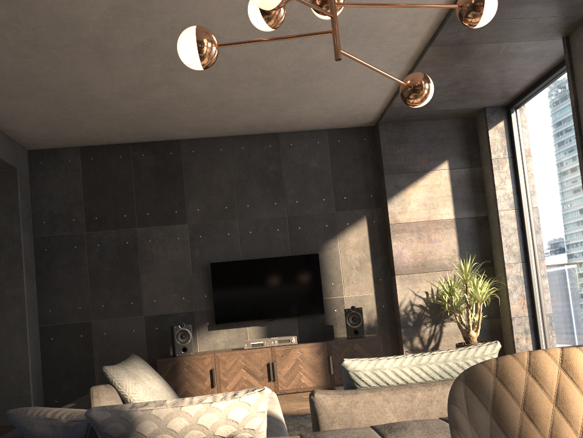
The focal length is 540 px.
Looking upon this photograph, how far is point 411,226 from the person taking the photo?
628cm

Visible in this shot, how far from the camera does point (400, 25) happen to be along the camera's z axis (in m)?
4.34

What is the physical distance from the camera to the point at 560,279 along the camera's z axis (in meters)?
5.39

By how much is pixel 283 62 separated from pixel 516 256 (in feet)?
11.0

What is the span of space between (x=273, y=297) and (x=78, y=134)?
9.17ft

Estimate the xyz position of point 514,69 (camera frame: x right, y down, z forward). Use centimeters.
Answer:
(214, -142, 527)

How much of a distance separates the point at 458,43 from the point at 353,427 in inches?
153

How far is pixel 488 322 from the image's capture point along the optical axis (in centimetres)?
615

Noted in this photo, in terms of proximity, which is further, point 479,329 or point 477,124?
point 477,124

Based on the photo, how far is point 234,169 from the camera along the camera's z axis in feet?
21.2

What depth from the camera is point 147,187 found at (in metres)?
6.34

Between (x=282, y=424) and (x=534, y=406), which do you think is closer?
(x=534, y=406)

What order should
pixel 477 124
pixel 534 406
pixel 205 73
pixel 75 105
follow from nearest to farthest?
pixel 534 406 → pixel 205 73 → pixel 75 105 → pixel 477 124

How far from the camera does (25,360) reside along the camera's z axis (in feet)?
18.5

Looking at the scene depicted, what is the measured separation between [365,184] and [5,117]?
3.89 metres

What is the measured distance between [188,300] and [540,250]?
3.95 meters

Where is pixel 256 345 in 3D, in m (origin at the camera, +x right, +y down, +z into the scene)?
(-0.38, 1.35, 5.64)

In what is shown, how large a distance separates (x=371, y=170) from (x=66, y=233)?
365cm

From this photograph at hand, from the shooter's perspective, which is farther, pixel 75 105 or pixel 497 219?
pixel 497 219

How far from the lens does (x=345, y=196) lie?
21.3 feet

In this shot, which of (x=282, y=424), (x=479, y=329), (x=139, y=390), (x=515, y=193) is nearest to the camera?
(x=139, y=390)

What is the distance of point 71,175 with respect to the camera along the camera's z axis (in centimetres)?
630

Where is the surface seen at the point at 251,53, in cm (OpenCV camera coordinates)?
(-32, -135, 454)
